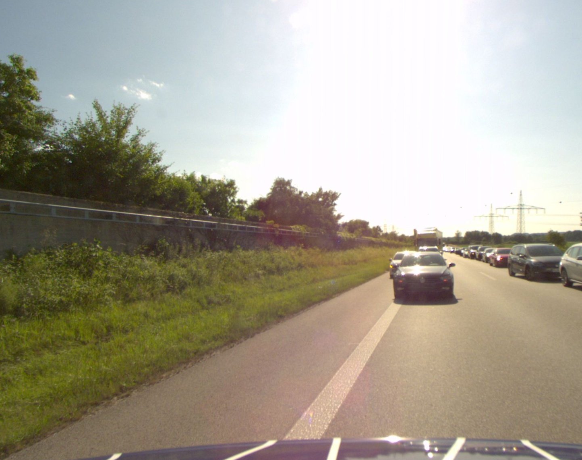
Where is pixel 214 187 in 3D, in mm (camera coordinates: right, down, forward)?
(-3485, -1972, 18441)

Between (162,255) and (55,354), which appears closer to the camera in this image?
(55,354)

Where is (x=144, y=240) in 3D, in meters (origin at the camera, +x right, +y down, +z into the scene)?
(-4.42, 0.36, 12.08)

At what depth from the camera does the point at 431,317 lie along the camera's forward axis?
329 inches

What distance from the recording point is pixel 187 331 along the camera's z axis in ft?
27.5

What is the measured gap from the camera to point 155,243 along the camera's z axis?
12450 millimetres

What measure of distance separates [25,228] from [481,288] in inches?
557

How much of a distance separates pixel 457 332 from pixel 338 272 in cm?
1704

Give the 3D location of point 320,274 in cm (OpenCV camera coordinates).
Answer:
(185, 259, 2100)

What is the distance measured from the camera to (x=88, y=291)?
8681 millimetres

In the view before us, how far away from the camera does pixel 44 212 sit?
8955 mm

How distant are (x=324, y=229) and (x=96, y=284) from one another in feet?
76.1

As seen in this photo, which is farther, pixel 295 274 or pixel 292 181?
pixel 292 181

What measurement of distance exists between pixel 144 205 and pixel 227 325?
262 inches

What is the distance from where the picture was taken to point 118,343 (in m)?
7.41

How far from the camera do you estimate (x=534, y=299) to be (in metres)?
10.0

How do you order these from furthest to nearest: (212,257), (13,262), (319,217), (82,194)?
(319,217), (212,257), (82,194), (13,262)

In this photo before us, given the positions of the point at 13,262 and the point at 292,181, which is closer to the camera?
the point at 13,262

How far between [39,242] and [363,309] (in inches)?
315

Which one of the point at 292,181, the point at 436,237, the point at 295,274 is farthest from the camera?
the point at 436,237

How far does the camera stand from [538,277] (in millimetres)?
14066

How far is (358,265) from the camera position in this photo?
30884 mm

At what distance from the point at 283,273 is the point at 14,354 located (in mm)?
12229
